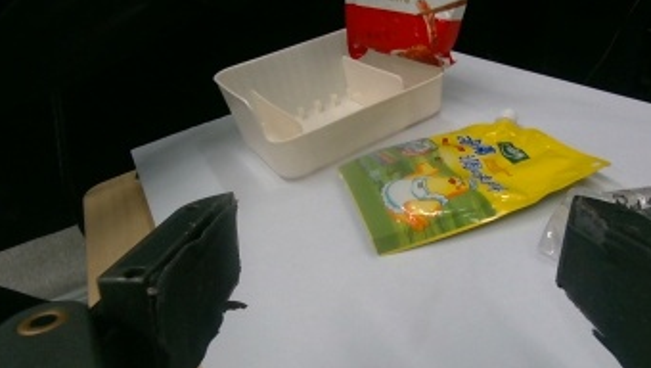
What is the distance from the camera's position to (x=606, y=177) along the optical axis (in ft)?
1.11

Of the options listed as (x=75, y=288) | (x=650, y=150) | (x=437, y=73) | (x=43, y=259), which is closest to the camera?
(x=650, y=150)

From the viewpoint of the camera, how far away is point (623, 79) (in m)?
1.37

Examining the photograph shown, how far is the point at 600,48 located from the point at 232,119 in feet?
4.29

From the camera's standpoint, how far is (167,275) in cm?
6.5

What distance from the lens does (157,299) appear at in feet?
0.20

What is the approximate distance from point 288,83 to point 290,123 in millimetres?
113

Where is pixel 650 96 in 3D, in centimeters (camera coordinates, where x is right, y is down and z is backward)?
(124.0, -33.5, -150.0)

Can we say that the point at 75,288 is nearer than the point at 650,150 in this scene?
No

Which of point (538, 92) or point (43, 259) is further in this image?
point (43, 259)

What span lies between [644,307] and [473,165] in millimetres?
313

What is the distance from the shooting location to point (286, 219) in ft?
1.26

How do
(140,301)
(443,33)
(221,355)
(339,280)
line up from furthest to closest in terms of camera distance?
(443,33), (339,280), (221,355), (140,301)

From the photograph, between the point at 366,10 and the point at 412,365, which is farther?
the point at 366,10

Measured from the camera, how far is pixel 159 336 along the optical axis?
0.06 meters

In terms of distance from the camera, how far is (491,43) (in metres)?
1.50

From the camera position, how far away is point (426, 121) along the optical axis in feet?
1.59

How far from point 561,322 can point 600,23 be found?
1410 millimetres

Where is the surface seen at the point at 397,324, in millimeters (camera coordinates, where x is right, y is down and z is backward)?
(47, 91, -264)

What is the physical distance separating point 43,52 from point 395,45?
0.34m

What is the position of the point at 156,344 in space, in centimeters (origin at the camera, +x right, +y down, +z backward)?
(-2.5, 2.4, -6.4)

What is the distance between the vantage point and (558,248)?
277 millimetres

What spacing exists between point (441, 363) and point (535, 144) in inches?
9.45
